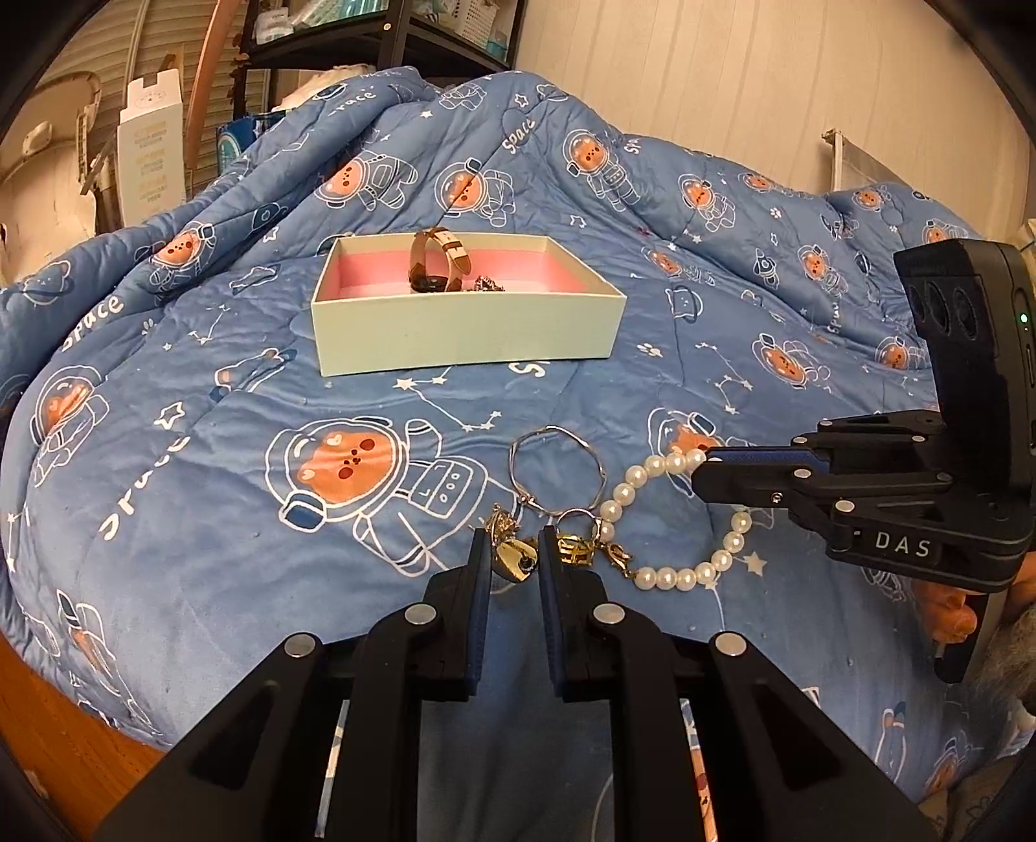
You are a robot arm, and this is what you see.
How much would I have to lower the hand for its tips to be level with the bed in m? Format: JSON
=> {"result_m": 0.023}
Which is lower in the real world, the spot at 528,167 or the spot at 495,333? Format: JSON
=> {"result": "spot at 495,333"}
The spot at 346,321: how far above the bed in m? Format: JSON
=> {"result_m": 0.033}
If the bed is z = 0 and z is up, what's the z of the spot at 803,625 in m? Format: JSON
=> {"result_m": 0.000}
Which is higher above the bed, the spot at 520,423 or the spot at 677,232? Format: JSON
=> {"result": "spot at 677,232"}
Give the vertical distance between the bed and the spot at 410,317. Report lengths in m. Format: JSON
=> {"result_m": 0.034}
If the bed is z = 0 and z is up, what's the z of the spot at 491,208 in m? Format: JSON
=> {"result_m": 0.053}
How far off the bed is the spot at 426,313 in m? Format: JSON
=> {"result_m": 0.037}
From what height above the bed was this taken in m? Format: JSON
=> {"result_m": 0.135}
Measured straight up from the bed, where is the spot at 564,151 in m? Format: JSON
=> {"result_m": 0.143}
